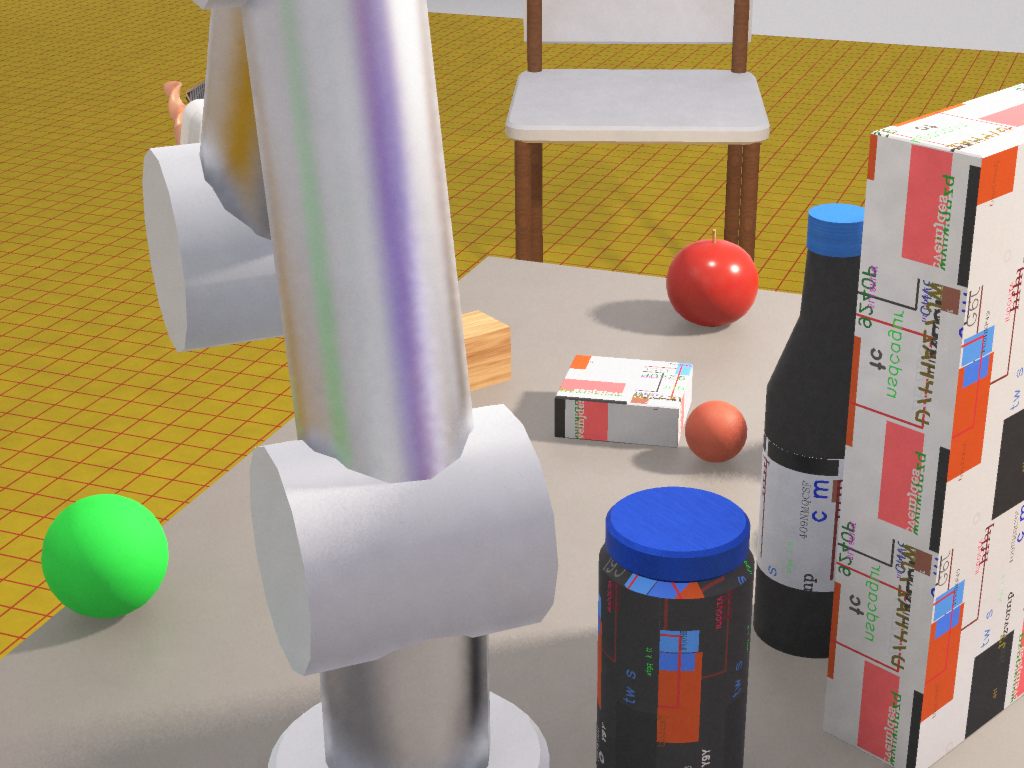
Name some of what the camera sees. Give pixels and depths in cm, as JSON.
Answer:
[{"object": "jar", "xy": [673, 631], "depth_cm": 68.5}, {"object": "ball", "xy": [104, 556], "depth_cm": 85.2}]

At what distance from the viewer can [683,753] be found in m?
0.710

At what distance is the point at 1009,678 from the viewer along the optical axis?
796 millimetres

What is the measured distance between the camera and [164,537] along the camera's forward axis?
0.886m

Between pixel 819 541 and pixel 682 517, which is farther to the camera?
pixel 819 541

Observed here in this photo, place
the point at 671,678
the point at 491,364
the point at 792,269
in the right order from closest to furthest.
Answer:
the point at 671,678 < the point at 491,364 < the point at 792,269

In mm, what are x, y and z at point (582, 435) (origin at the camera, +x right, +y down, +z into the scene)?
(47, 34, 1084)

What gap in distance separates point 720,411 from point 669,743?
359 mm

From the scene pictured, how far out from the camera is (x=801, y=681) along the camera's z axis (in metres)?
0.827

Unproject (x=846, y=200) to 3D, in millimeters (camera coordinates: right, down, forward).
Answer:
(782, -429, 3828)

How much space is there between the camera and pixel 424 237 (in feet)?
2.065

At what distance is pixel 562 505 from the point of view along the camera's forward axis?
1.002m

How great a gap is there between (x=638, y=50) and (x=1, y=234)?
7.817 ft

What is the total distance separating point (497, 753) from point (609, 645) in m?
0.070

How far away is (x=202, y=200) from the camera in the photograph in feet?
2.347

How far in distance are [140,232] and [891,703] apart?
3124 millimetres

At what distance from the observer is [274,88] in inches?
24.28

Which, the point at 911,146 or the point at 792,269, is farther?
the point at 792,269
